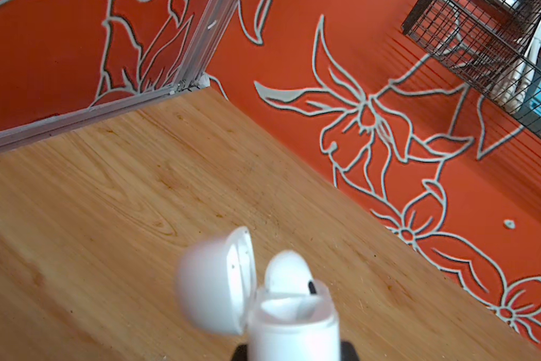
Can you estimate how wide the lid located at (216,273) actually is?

The true width of the lid located at (216,273) is 2.0 centimeters.

